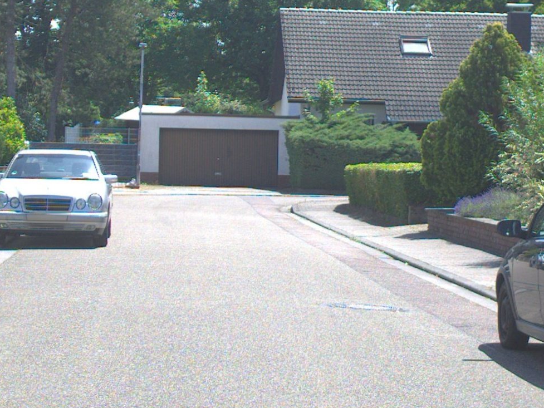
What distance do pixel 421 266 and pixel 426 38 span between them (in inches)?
1964

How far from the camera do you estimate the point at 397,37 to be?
242ft

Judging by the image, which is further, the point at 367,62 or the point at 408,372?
the point at 367,62

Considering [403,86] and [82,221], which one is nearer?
[82,221]

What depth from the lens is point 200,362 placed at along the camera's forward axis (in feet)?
42.7

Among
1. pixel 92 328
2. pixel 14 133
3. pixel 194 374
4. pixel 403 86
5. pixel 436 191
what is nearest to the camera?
pixel 194 374

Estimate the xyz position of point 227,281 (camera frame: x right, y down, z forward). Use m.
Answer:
(-0.48, 0.84, 20.63)

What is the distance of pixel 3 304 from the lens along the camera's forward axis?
17431 mm

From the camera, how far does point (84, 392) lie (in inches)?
451

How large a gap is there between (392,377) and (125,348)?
2.31 metres

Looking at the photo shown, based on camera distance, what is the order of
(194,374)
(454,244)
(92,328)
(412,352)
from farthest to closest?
(454,244), (92,328), (412,352), (194,374)

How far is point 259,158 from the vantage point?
7135 cm

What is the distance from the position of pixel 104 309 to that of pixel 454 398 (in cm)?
593

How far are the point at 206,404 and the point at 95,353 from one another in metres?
2.70

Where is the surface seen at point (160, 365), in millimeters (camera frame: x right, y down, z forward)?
(-746, 1073, 12776)

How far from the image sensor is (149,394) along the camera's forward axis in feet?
37.0

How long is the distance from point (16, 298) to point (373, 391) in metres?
6.98

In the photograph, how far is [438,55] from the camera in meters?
72.7

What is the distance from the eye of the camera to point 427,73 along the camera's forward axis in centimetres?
7132

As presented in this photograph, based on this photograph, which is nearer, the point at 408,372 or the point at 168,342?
the point at 408,372

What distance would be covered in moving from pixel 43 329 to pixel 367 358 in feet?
9.97

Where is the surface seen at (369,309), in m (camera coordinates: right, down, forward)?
(0.91, 0.97, 17.83)

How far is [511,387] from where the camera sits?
12.2 m
